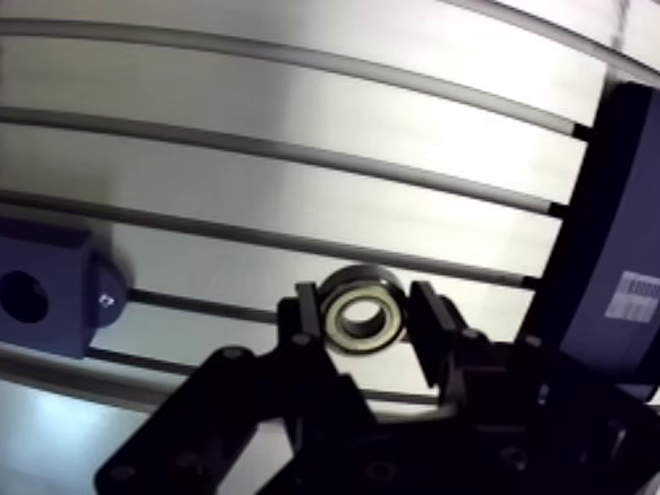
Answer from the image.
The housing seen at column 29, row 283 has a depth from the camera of 26 cm.
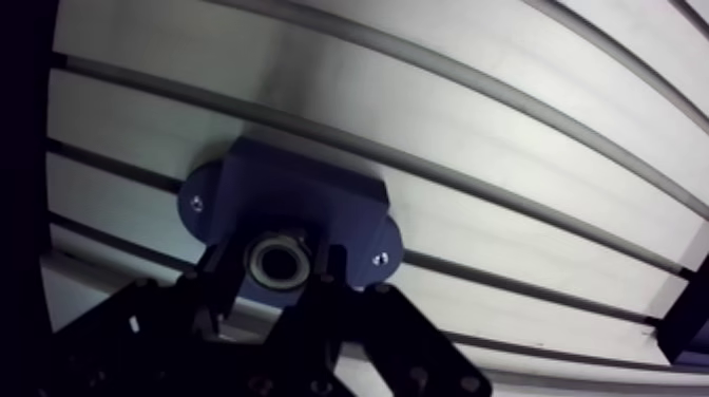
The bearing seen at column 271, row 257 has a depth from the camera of 18 cm.
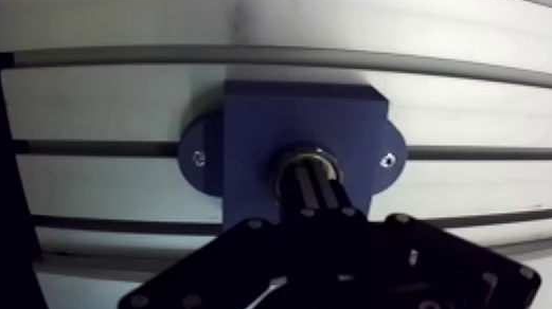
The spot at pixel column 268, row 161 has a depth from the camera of 19 cm.
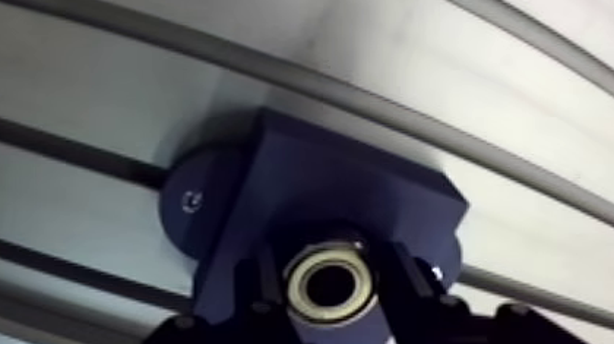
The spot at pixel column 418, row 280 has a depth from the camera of 15 cm.
